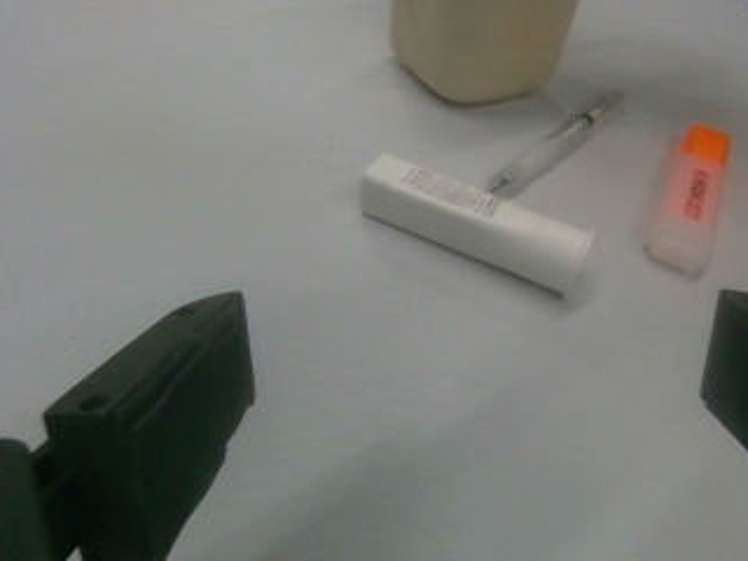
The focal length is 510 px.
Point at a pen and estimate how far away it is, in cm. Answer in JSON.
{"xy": [552, 148], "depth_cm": 26.0}
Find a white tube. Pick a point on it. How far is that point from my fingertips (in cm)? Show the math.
Where the fingertips would meet: at (471, 314), depth ≈ 11.4 cm
White tube: at (447, 211), depth ≈ 18.7 cm
Ahead = object depth − fingertip depth = 18.7 − 11.4 = 7.3 cm
Right of the fingertips ≈ -0.3 cm
Down from the fingertips ≈ -3.3 cm
Total distance = √(ahead² + right² + down²) = √(7.3² + (-0.3)² + (-3.3)²) = 8.0 cm
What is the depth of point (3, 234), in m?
0.173
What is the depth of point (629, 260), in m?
0.213
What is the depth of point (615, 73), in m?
0.344
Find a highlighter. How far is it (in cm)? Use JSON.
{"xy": [683, 227], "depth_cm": 21.1}
